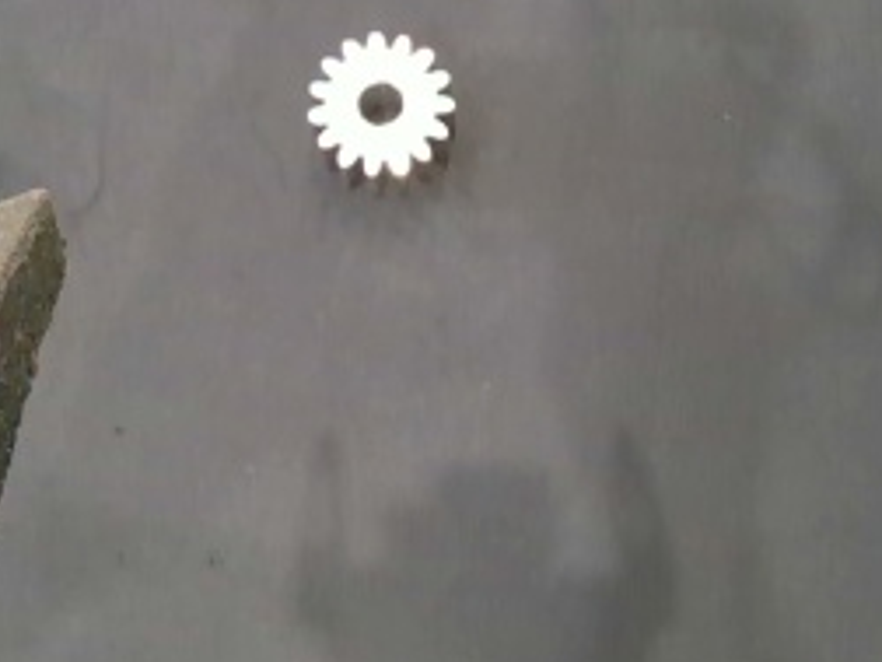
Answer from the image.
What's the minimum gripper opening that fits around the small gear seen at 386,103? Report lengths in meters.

0.047 m.

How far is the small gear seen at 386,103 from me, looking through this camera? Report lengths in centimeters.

40.8 cm.

